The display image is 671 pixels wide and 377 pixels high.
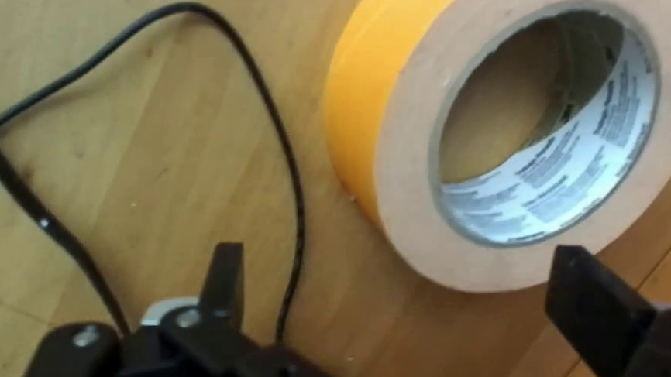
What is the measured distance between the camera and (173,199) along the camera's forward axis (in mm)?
205

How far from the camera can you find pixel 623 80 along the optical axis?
0.209 meters

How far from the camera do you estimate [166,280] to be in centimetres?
21.9

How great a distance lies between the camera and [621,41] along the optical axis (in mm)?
195

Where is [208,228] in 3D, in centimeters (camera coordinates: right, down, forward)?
(-4.9, 1.6, 21.5)

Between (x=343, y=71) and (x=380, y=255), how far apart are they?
0.090 metres

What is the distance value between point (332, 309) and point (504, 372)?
11.6 centimetres

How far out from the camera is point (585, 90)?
0.230 m

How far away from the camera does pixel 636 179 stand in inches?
8.56

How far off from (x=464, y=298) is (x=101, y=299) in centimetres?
16.5

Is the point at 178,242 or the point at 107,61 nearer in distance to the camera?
the point at 107,61

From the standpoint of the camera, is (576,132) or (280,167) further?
(576,132)

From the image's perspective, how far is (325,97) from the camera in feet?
0.679

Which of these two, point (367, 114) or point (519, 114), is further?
point (519, 114)

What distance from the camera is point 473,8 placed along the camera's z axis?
15.9cm

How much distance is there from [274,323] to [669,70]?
0.571 ft

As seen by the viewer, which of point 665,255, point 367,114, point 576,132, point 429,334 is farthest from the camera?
point 665,255

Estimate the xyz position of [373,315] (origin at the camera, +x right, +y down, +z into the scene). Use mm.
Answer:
(17, 59, 264)

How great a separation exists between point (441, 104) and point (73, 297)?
0.495 ft

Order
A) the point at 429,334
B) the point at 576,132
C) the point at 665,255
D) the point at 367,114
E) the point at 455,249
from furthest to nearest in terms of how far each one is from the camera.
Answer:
1. the point at 665,255
2. the point at 429,334
3. the point at 576,132
4. the point at 455,249
5. the point at 367,114

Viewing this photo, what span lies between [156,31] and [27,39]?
1.50 inches

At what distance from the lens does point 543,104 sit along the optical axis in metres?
0.244

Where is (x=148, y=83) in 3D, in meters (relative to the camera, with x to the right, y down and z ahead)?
(-0.062, -0.035, 0.183)
